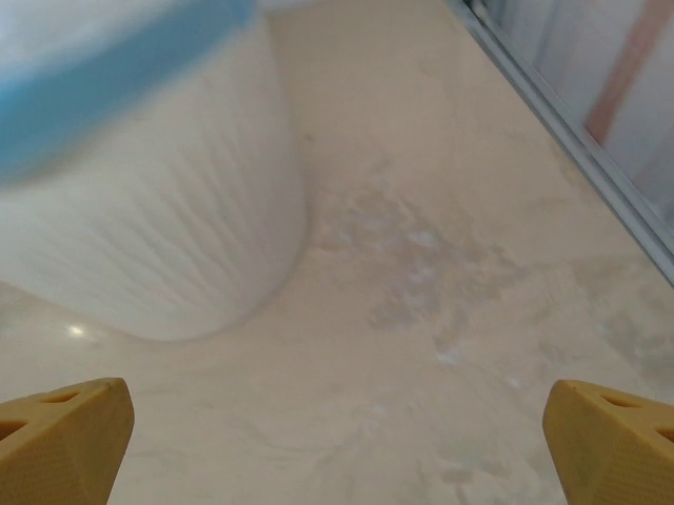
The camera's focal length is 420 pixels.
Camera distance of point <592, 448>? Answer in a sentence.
It's about 0.078 meters away.
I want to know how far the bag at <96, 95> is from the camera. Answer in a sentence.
It's roughly 0.130 meters from the lens.
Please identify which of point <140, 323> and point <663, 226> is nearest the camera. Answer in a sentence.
The closer one is point <140, 323>.
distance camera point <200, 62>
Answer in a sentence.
I'd say 0.167 meters.
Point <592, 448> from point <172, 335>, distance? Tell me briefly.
Just about 0.297 meters.
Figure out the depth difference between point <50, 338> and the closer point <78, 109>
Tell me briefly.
Estimated 0.234 meters.
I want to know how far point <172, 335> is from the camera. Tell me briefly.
Close to 0.317 meters.
